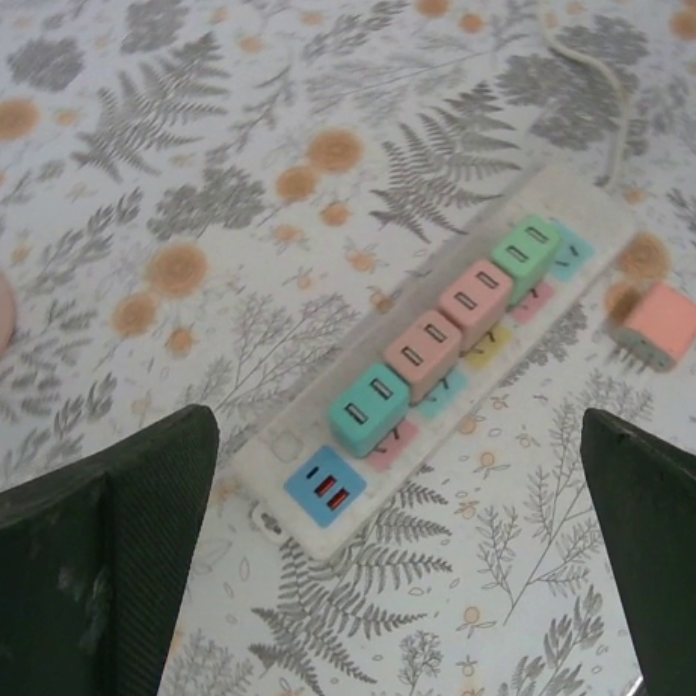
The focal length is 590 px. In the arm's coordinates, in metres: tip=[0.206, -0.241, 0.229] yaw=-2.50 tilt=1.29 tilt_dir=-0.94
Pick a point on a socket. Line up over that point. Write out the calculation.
Socket: at (582, 210)
Where the gripper would land: (392, 525)
Error right in the picture ≈ 0.126 m
Error up in the picture ≈ 0.200 m
Picture right, in the arm's axes = (cos(yaw), sin(yaw)) = (cos(-2.50), sin(-2.50)) = (-0.801, -0.598)
Picture up, in the arm's axes = (-sin(yaw), cos(yaw)) = (0.598, -0.801)
Move = error right * picture right + error up * picture up = 0.126 * (-0.801, -0.598) + 0.200 * (0.598, -0.801) = (0.019, -0.236) m
New position = tip + move = (0.206, -0.241) + (0.019, -0.236) = (0.225, -0.477) m
Length of the move = sqrt(0.019^2 + (-0.236)^2) = 0.237 m
Lined up before the move (within 0.02 m)? 0.237 >= 0.02, so no
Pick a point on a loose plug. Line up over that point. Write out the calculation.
Loose plug: at (657, 325)
Where the gripper would land: (392, 525)
Error right in the picture ≈ 0.166 m
Error up in the picture ≈ 0.119 m
Picture right, in the arm's axes = (cos(yaw), sin(yaw)) = (cos(-2.50), sin(-2.50)) = (-0.801, -0.598)
Picture up, in the arm's axes = (-sin(yaw), cos(yaw)) = (0.598, -0.801)
Move = error right * picture right + error up * picture up = 0.166 * (-0.801, -0.598) + 0.119 * (0.598, -0.801) = (-0.062, -0.195) m
New position = tip + move = (0.206, -0.241) + (-0.062, -0.195) = (0.144, -0.436) m
Length of the move = sqrt((-0.062)^2 + (-0.195)^2) = 0.205 m
Lined up before the move (within 0.02 m)? 0.205 >= 0.02, so no
